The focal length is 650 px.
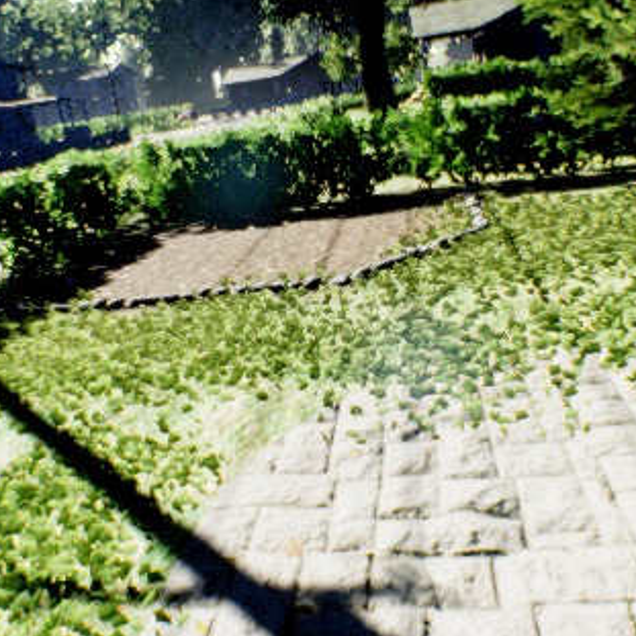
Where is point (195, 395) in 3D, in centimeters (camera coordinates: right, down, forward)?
(-110, 67, 593)

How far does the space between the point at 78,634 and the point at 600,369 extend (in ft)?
13.6

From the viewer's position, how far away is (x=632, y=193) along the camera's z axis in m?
10.7

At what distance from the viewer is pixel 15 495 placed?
16.1 ft

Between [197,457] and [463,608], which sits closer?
[463,608]

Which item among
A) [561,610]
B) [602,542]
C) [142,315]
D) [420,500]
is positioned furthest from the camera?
[142,315]

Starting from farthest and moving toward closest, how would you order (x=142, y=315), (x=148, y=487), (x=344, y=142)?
(x=344, y=142), (x=142, y=315), (x=148, y=487)

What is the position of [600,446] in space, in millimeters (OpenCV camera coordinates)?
(1853, 823, 4392)

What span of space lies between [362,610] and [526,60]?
4541cm

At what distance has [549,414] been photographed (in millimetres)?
4857

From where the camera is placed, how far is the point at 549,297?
277 inches

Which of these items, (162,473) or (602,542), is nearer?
(602,542)

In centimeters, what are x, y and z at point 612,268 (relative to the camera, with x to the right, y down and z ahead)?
(335, -59, 744)

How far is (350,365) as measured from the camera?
238 inches

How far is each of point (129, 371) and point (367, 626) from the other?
4.17m

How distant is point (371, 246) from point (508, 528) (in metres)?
6.78

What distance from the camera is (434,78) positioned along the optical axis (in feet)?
134

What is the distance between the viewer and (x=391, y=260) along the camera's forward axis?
29.2 feet

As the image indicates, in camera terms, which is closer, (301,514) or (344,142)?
(301,514)

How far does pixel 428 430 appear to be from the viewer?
16.1 ft

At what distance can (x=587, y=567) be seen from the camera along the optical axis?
3459 millimetres

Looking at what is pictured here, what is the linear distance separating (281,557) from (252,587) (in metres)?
0.26

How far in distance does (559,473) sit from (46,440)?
4.11 metres
